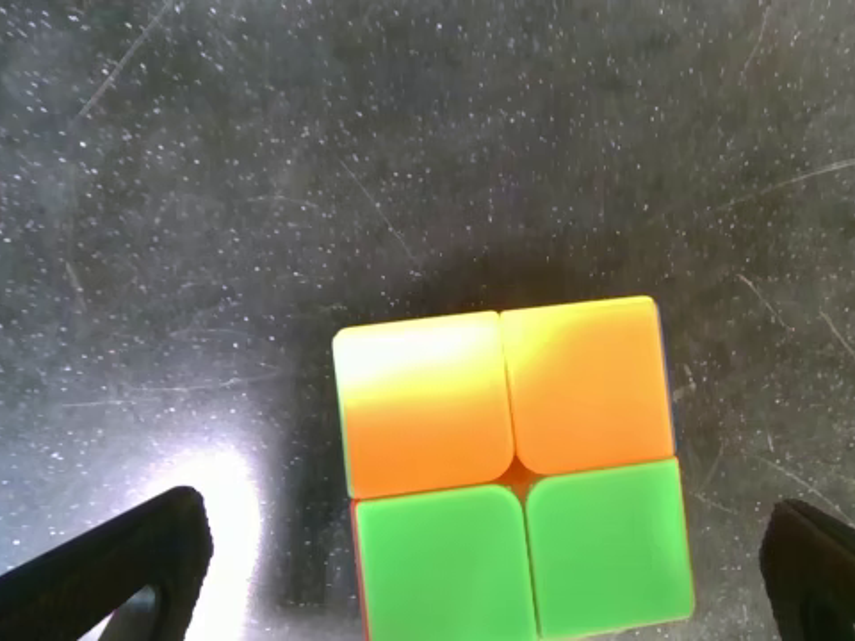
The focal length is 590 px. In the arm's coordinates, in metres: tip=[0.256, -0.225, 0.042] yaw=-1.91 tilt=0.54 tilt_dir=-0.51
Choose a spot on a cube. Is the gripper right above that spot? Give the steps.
Cube: at (602, 515)
Where the gripper would land: (488, 503)
Gap right in the image ≈ 0.021 m
Gap up in the image ≈ -0.002 m
Image right, in the arm's axes = (cos(yaw), sin(yaw)) = (cos(-1.91), sin(-1.91)) = (-0.333, -0.943)
Image up, in the arm's axes = (-sin(yaw), cos(yaw)) = (0.943, -0.333)
Move = gap right * image right + gap up * image up = 0.021 * (-0.333, -0.943) + (-0.002) * (0.943, -0.333) = (-0.009, -0.019) m
Goal = tip + move = (0.256, -0.225) + (-0.009, -0.019) = (0.247, -0.244) m
Distance to move = sqrt((-0.009)^2 + (-0.019)^2) = 0.021 m
Lined up (within 0.02 m)? 0.021 >= 0.02, so no
